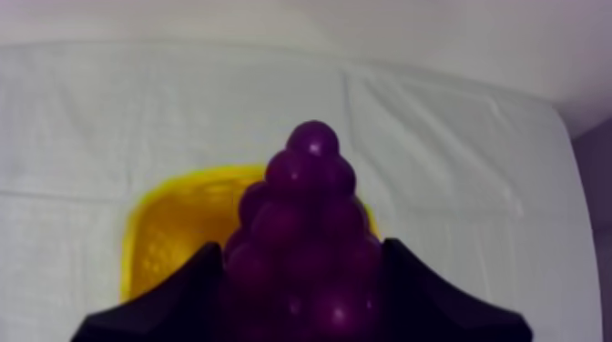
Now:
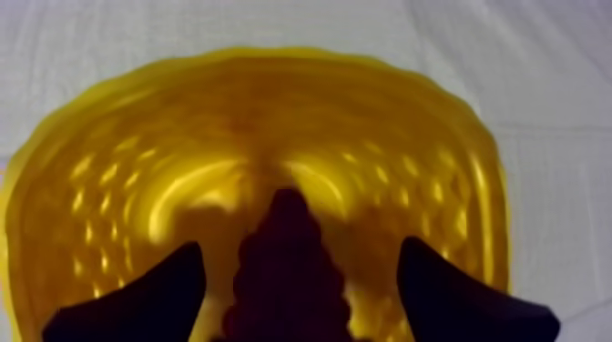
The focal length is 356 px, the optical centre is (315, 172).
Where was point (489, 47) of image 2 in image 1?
[405, 160]
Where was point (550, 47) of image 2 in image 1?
[455, 158]
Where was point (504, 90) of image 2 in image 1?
[414, 189]
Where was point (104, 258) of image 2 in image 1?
[161, 265]
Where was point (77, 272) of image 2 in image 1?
[151, 266]
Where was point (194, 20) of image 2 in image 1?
[217, 132]
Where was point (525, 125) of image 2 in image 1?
[428, 212]
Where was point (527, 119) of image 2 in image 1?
[430, 208]
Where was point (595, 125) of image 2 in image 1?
[490, 211]
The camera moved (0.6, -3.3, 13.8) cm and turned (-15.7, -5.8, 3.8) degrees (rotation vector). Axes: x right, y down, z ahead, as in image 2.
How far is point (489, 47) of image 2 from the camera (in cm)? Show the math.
Same point in image 1: (405, 160)
Lens distortion: too large to triangulate
Depth by eye ≈ 23.8 cm
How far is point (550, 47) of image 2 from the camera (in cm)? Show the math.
Same point in image 1: (455, 158)
Lens distortion: too large to triangulate
Depth by eye ≈ 25.1 cm
